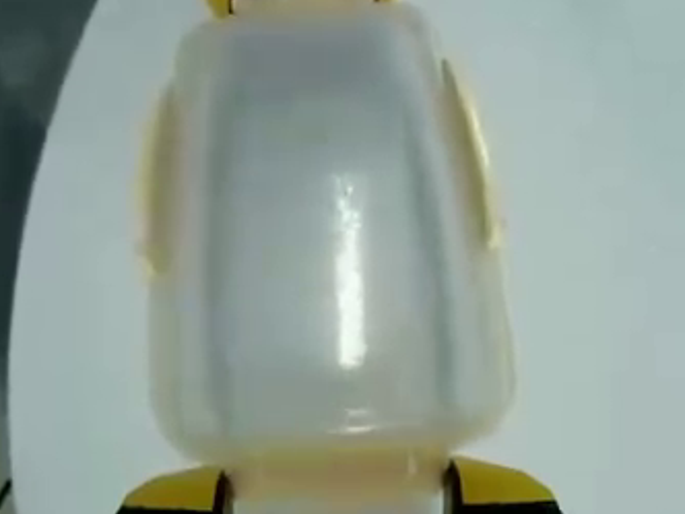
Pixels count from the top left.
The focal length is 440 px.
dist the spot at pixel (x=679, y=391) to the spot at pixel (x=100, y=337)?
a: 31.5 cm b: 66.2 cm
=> a
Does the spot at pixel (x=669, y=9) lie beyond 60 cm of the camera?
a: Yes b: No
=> b
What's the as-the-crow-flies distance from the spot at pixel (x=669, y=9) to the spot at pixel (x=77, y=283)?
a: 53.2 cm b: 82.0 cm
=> a
